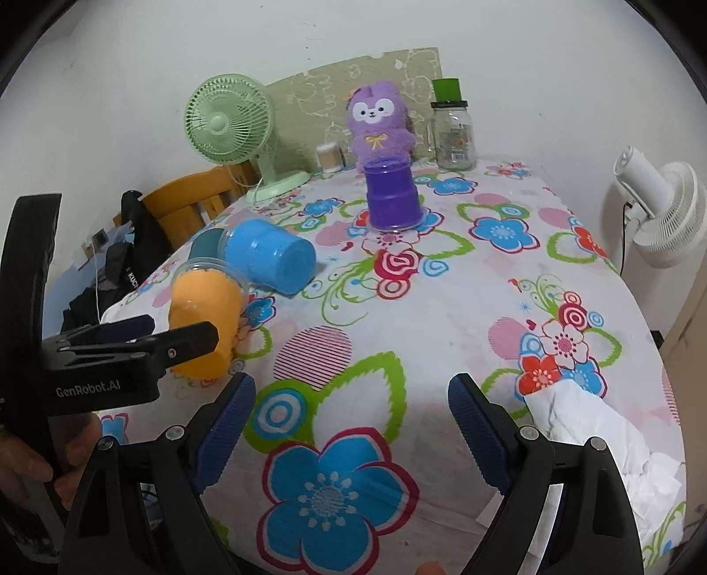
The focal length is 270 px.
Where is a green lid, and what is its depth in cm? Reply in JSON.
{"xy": [447, 90], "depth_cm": 35.5}
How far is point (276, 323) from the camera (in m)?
0.231
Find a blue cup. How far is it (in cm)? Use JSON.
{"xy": [273, 258], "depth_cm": 22.4}
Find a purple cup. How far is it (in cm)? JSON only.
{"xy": [393, 202], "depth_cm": 28.1}
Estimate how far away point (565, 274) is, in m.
0.190
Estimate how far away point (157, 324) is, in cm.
28.3
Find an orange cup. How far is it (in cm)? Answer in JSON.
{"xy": [210, 290], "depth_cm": 19.2}
